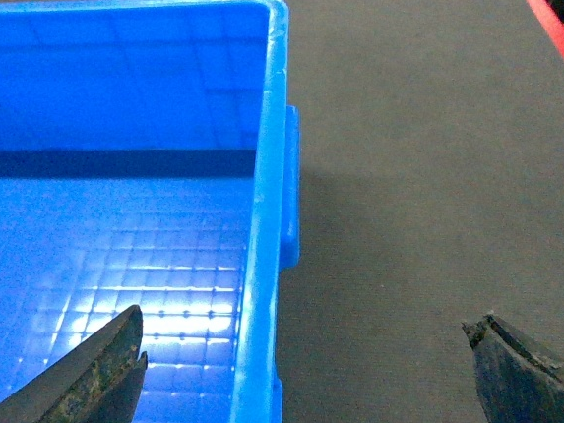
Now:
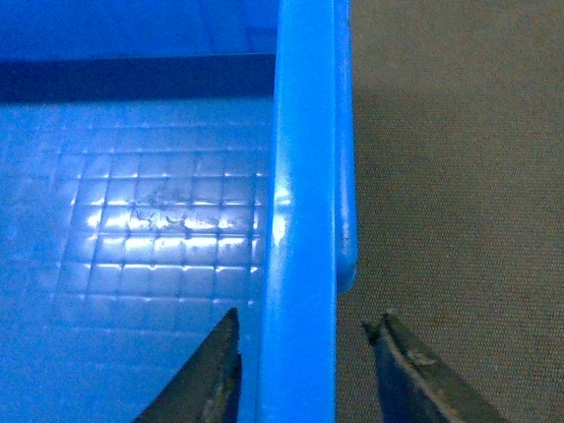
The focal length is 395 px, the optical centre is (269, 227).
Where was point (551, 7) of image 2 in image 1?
[451, 124]
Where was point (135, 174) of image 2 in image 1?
[156, 228]
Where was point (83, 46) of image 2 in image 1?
[123, 139]
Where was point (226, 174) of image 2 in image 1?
[224, 229]
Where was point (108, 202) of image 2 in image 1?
[135, 247]
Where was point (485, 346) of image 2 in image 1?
[410, 349]
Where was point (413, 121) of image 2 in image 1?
[358, 195]
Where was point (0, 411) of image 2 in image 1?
hidden
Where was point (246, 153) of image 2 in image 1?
[238, 213]
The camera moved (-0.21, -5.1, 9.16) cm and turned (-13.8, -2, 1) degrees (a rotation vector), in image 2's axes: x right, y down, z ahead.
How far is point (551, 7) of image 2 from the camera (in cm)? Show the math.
Same point in image 1: (451, 124)
Lens distortion: small
Without the rotation = (451, 124) rotated by (13.8, 2, -1) degrees = (485, 6)
Shift in x = 485 - 551 = -66 px
Pixels from centre = 485 - 269 = 216 px
Depth = (focal length * move right - pixels from centre * move ahead) / shift = (395 * (-0.21) - 216 * 9.16) / (-66) = (-82.95 - 1978.56) / (-66) = -2061.51 / (-66) = 31.2 cm
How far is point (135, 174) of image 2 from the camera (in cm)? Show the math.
Same point in image 1: (156, 228)
Lens distortion: small
Without the rotation = (156, 228) rotated by (13.8, 2, -1) degrees = (167, 133)
Shift in y = 133 - 174 = -41 px
Pixels from centre = 133 - 227 = -94 px
Depth = (focal length * move down - pixels from centre * move ahead) / shift = (395 * (-5.1) - (-94) * 9.16) / (-41) = (-2014.5 - (-861.04)) / (-41) = -1153.46 / (-41) = 28.1 cm
